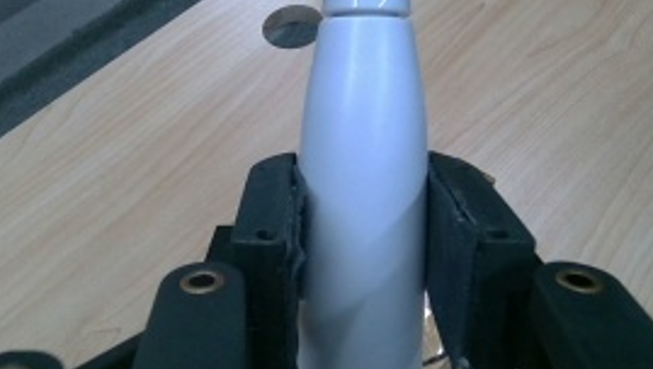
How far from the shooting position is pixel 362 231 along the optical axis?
0.304 ft

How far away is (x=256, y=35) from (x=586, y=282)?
0.376m

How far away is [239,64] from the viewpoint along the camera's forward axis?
399 mm

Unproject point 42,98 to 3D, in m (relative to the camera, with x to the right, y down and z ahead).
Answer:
(-0.689, -0.209, 1.240)

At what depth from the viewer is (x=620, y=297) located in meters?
0.069

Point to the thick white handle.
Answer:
(362,229)

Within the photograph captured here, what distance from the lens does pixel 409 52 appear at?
94 millimetres

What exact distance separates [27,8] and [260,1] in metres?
1.278

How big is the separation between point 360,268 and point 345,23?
0.043 meters

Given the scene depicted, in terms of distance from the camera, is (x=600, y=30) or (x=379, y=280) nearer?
(x=379, y=280)

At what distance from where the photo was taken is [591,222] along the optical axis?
0.311 m

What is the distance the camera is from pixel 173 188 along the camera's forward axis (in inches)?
13.61

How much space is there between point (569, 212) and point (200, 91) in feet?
0.859

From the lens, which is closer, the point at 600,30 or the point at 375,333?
the point at 375,333

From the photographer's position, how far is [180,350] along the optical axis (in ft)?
0.192

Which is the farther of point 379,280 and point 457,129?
point 457,129

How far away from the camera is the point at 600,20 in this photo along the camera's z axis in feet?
1.286

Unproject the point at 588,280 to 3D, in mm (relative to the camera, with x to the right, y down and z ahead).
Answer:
(35, 13, 73)
